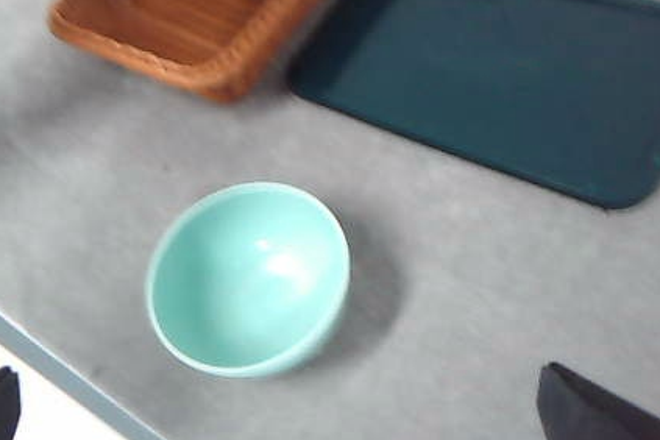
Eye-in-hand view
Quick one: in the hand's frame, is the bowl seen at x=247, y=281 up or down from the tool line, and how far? down 13.0 centimetres
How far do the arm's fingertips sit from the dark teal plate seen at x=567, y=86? 40.7 centimetres
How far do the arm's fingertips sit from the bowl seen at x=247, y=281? 33.1 centimetres
